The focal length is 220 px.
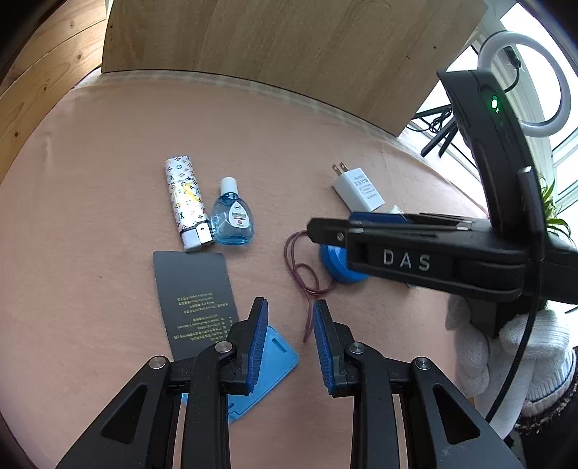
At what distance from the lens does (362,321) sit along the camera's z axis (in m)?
0.172

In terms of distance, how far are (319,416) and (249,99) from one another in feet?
1.113

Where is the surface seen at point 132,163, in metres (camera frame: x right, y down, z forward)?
(-0.136, -0.070, 0.148)

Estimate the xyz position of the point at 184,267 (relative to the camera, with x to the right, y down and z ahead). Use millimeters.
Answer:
(-71, 16, 136)

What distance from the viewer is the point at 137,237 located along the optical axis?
0.130 m

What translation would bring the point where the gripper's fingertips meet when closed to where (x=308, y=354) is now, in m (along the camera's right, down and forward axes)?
(0.013, 0.045, 0.015)

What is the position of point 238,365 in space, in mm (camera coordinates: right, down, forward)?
(-19, 45, 72)

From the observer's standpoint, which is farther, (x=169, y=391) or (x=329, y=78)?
(x=329, y=78)

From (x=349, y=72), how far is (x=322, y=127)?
11.5 cm

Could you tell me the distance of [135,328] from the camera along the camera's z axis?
108 mm

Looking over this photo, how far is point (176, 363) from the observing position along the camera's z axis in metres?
0.071

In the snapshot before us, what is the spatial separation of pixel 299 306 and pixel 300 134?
0.191 metres

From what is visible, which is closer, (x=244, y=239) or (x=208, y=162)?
(x=244, y=239)

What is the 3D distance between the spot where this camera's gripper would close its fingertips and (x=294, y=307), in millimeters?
28

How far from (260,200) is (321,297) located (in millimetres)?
92

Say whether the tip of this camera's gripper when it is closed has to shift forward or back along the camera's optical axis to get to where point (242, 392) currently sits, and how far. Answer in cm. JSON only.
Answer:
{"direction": "back", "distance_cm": 6.5}

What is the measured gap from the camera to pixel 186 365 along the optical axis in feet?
0.234

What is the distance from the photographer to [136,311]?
113 millimetres

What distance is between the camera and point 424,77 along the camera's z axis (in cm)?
23.8

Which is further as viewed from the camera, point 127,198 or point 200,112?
point 200,112

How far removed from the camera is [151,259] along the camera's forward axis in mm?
130

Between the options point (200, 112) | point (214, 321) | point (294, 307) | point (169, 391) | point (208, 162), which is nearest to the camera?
point (169, 391)

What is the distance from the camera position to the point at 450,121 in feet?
1.017

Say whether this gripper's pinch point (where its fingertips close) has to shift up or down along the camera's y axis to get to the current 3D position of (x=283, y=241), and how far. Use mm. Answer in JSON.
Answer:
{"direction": "up", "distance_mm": 37}

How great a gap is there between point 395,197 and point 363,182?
82 millimetres

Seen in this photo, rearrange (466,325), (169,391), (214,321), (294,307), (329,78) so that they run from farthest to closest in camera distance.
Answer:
(329,78) → (294,307) → (214,321) → (466,325) → (169,391)
